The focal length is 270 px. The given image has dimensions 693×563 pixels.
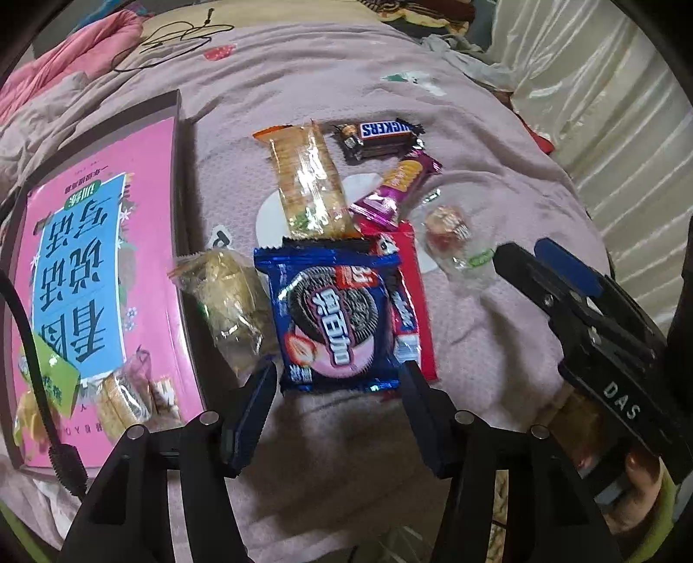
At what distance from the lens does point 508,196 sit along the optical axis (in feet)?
0.73

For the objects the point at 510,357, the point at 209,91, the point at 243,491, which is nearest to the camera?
the point at 243,491

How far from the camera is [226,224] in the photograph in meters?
0.16

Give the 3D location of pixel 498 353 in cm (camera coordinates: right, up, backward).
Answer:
(10.8, -3.9, -15.7)

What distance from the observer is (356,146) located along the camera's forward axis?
179 mm

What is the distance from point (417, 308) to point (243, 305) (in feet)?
0.30

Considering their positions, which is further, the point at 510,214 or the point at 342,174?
the point at 510,214

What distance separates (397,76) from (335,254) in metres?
0.32

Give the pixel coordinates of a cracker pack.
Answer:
(306, 181)

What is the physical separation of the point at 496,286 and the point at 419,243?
0.07 meters

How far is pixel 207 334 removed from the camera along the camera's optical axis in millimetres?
138

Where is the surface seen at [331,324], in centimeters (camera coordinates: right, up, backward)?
(-0.4, -1.3, -11.9)

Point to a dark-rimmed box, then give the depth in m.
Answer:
(179,173), 0.145 m

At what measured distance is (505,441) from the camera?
6.5 centimetres

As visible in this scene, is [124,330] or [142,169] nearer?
[124,330]

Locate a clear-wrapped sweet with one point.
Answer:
(449,233)

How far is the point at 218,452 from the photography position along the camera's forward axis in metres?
0.06

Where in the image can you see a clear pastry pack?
(226,299)

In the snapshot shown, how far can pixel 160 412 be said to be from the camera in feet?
0.38

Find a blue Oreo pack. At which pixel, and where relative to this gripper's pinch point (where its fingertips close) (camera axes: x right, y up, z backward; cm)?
[333,312], offset (-0.3, 2.8, 1.1)

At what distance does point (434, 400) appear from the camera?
8.6 centimetres

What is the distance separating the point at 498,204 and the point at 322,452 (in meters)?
0.25

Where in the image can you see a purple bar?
(399, 186)
